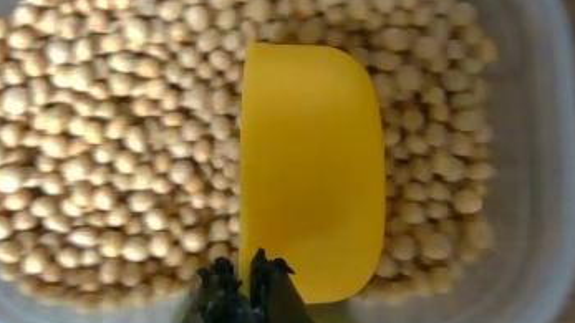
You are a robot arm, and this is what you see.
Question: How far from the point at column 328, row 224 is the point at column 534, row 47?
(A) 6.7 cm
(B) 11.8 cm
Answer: A

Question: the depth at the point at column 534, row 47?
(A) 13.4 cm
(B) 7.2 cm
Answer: A

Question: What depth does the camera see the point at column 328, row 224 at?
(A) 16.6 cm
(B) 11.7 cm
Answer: B

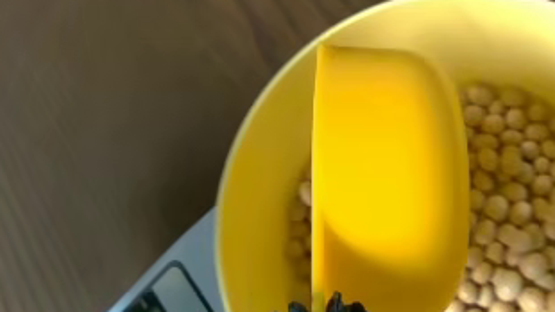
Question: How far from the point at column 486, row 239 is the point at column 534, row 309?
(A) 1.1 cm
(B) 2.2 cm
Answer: B

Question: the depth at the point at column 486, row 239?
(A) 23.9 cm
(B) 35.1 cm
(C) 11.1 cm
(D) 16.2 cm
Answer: D

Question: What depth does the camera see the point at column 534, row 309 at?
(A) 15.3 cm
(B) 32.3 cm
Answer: A

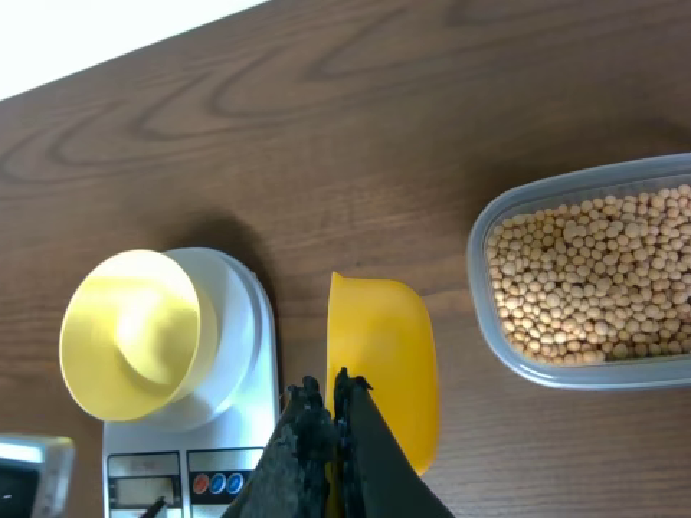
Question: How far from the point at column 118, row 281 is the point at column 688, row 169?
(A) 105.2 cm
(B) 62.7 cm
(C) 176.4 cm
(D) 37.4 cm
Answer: D

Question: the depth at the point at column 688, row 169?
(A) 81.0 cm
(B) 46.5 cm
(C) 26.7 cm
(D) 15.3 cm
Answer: C

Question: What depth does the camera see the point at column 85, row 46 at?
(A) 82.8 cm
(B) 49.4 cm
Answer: B

